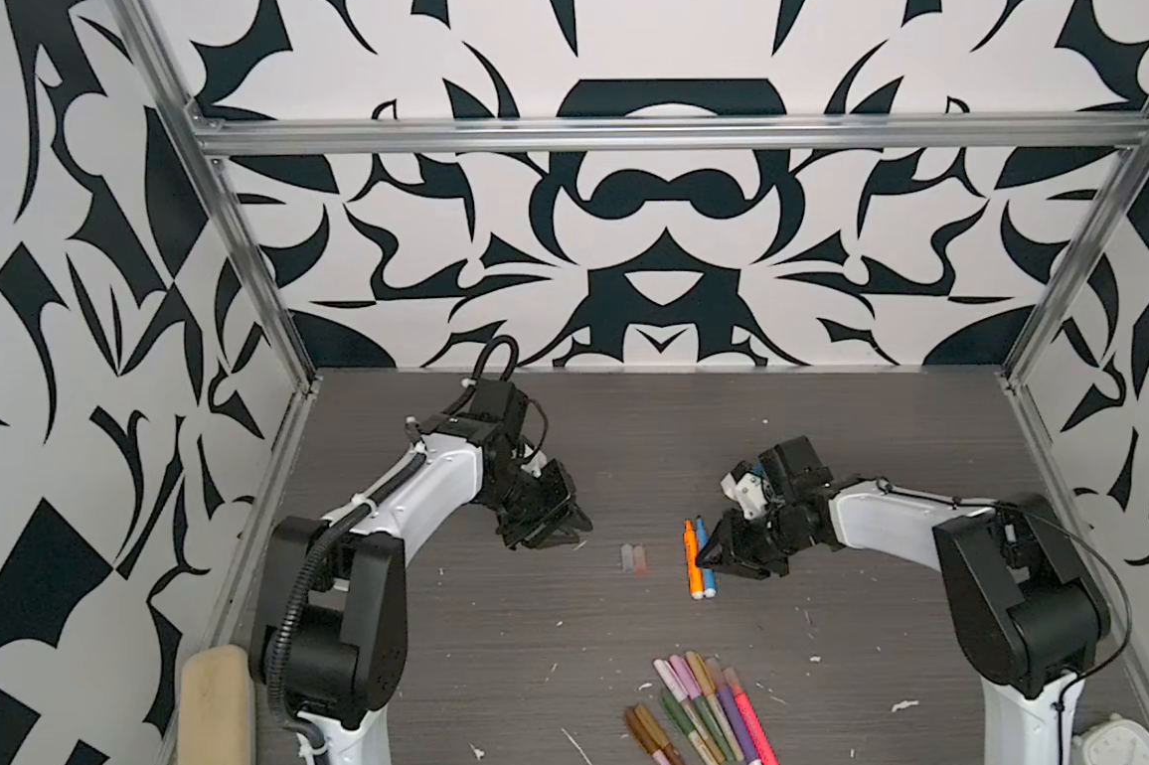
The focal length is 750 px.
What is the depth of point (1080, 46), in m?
0.890
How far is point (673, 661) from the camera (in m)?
0.907
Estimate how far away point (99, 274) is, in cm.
80.9
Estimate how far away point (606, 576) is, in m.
0.994
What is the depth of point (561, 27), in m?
0.867
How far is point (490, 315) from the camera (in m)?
1.190
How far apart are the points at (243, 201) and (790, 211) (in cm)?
75.5
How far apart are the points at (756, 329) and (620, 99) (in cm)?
43.4
